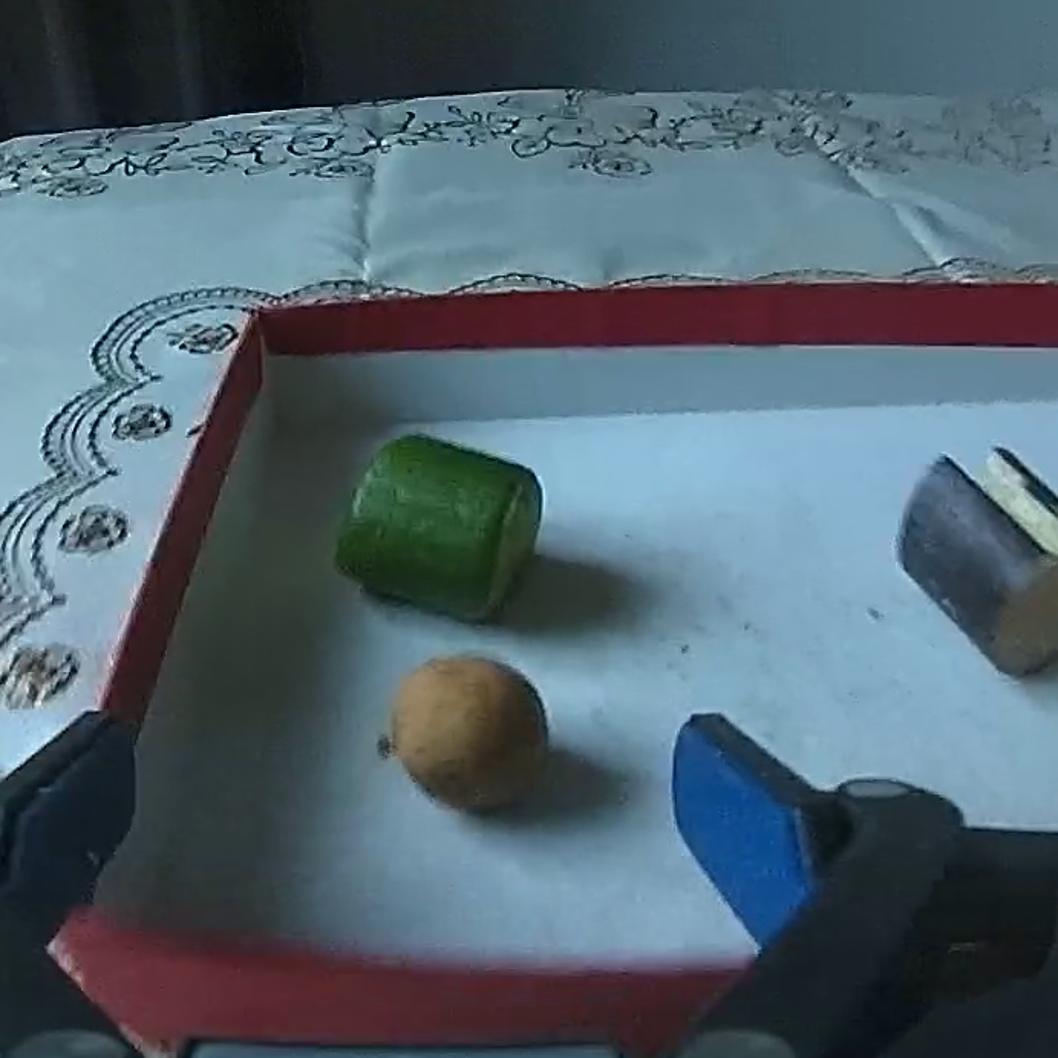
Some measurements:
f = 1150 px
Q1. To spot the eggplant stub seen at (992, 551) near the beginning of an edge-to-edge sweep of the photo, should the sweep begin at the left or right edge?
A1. Right

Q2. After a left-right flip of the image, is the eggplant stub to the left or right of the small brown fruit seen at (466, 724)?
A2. Left

